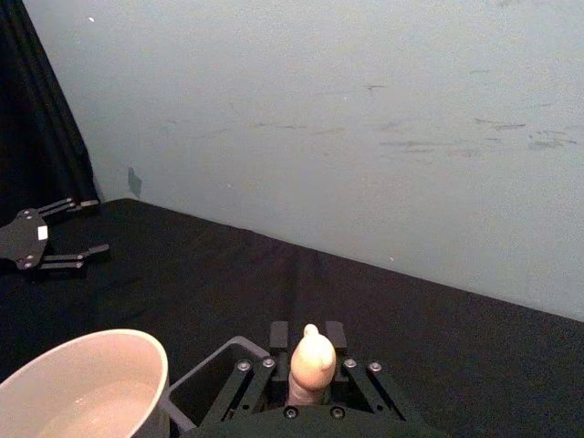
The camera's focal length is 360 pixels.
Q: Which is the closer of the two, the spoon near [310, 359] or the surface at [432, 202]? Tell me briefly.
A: The spoon near [310, 359] is nearer the lens.
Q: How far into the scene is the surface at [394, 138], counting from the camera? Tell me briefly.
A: Close to 38.3 cm.
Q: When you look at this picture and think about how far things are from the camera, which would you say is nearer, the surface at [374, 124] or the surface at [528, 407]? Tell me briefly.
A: The surface at [528, 407] is in front.
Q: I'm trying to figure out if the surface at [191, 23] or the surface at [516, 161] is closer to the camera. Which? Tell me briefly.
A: It looks like the surface at [516, 161] is nearer.
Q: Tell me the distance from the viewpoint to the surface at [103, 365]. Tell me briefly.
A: About 29.9 cm.
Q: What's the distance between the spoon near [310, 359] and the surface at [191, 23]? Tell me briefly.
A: approx 51.8 cm
